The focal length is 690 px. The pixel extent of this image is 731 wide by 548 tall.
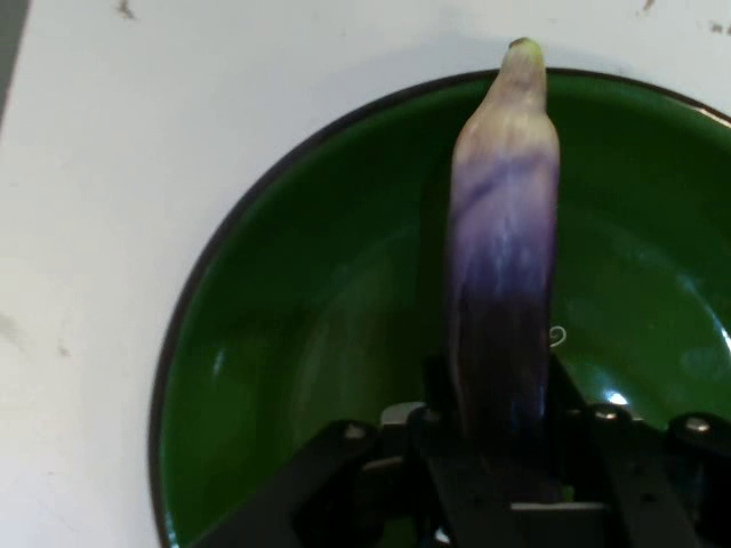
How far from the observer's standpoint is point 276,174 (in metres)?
0.219

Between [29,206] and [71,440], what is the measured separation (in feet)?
0.292

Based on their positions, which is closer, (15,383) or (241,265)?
(241,265)

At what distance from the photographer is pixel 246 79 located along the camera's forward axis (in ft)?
0.843

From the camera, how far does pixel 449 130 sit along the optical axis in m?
0.221

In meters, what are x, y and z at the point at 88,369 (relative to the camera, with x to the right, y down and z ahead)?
(-0.101, 0.035, 0.253)

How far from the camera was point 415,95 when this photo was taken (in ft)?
0.704

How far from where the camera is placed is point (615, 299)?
228 mm

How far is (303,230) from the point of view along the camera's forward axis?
0.754 ft

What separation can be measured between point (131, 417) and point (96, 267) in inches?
2.22

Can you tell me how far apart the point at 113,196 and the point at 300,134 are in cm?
7.4

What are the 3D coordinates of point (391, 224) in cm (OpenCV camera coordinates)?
(0.9, -1.7, 23.8)

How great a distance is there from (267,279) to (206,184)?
0.163 feet

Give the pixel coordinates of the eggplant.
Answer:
(503, 250)

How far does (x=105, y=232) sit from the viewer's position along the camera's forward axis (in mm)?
258

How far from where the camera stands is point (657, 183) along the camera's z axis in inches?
8.71

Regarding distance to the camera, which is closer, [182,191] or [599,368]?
[599,368]

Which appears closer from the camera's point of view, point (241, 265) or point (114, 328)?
point (241, 265)
